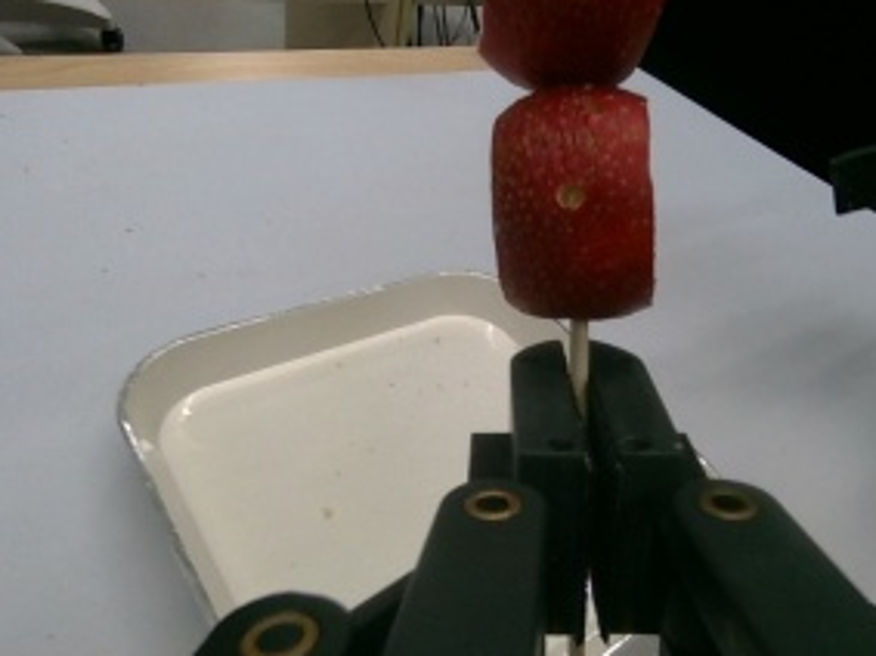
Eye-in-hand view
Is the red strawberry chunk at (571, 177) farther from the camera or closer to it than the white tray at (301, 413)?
closer
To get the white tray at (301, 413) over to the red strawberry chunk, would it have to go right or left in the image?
right
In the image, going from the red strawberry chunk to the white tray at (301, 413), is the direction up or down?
down
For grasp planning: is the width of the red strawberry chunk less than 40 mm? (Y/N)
Y
